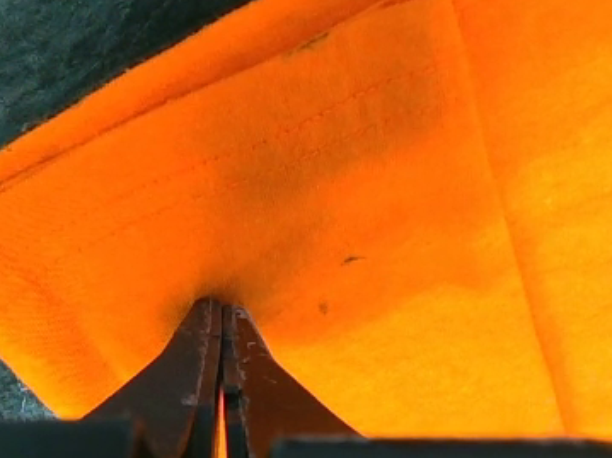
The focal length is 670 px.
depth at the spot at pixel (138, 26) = 0.118 metres
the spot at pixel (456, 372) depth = 0.168 metres
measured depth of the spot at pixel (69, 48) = 0.117 metres
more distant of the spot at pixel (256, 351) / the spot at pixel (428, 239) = the spot at pixel (428, 239)
